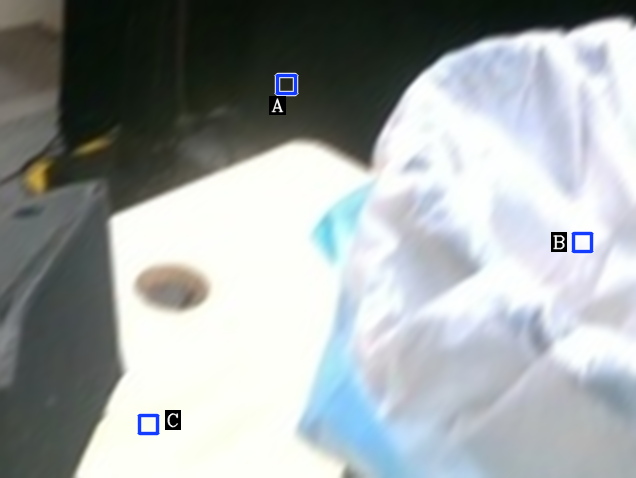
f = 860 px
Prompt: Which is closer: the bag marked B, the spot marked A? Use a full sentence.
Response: Of the bag marked B and the spot marked A, the one in front from the camera's view is the bag marked B.

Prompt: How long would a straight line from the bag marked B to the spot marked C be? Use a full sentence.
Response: A straight line from the bag marked B to the spot marked C would be 10.3 inches long.

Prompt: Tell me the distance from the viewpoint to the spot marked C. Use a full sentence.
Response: The camera is separated from the spot marked C by 18.7 inches.

